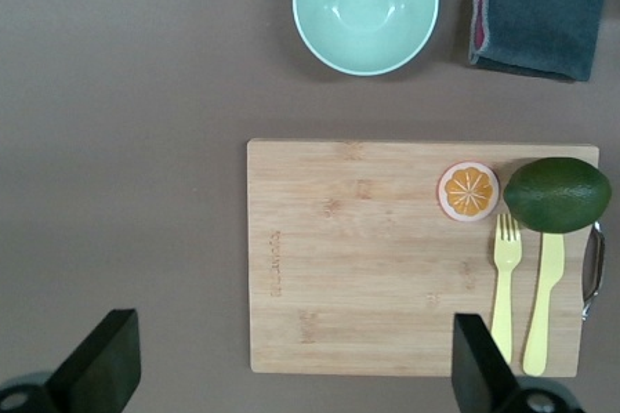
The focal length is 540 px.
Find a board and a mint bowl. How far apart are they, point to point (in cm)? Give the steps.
Board: pixel (362, 256), depth ≈ 51.7 cm
Mint bowl: pixel (365, 0), depth ≈ 47.8 cm
Offset across the image ≈ 23.7 cm
Depth offset = 51.7 − 47.8 = 3.9 cm
Total distance = √(offset across the image² + depth offset²) = √(23.7² + 3.9²) = 24.0 cm
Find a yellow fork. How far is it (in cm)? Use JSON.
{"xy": [507, 276], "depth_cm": 51.4}
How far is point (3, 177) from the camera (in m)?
0.525
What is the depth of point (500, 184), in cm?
50.0
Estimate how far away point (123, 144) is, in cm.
51.7
